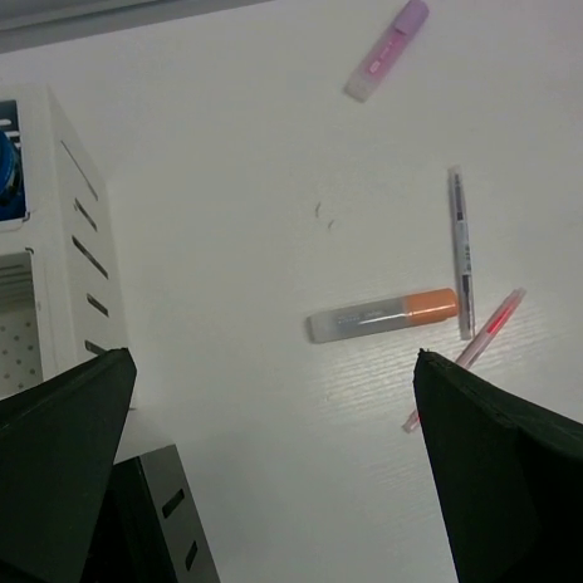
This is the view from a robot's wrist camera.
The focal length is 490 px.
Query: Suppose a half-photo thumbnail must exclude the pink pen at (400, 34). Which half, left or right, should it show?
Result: Left.
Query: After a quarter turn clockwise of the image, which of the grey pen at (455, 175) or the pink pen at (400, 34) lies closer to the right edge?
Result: The pink pen.
